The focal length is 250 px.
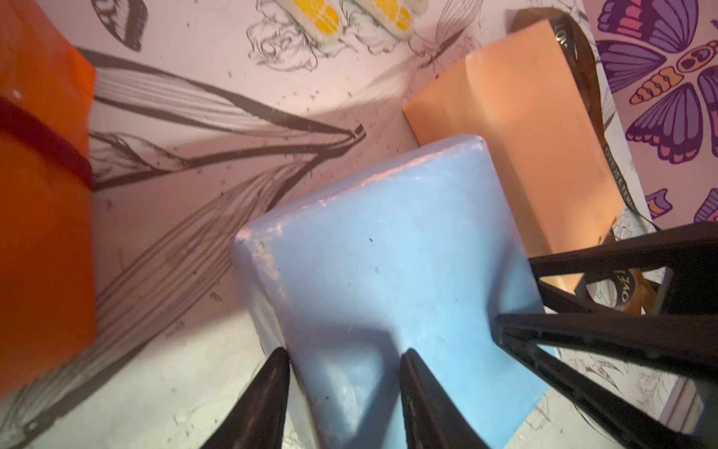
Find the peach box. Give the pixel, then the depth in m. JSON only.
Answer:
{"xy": [524, 136], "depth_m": 0.172}

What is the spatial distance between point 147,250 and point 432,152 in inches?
5.93

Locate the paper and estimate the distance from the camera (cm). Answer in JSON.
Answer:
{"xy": [343, 357], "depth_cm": 8.6}

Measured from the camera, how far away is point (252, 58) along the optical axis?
16.5cm

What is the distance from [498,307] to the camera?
4.79 inches

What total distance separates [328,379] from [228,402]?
9.1cm

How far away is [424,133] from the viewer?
8.11 inches

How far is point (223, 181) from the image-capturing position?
0.149m

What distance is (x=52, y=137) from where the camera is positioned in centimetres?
8.6

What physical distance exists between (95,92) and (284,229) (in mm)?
134

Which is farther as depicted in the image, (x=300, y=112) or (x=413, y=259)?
(x=300, y=112)

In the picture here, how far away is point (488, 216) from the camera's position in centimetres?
12.5

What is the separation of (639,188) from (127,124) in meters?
0.625

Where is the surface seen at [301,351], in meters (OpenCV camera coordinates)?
(-0.014, 0.040, 0.081)

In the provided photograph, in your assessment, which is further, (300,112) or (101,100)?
(300,112)

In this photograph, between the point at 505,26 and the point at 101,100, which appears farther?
the point at 505,26

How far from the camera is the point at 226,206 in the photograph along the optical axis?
0.488 feet

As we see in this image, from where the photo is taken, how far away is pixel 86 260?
11.5 cm

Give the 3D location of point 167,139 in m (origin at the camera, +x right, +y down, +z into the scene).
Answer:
(-0.100, -0.042, 0.140)
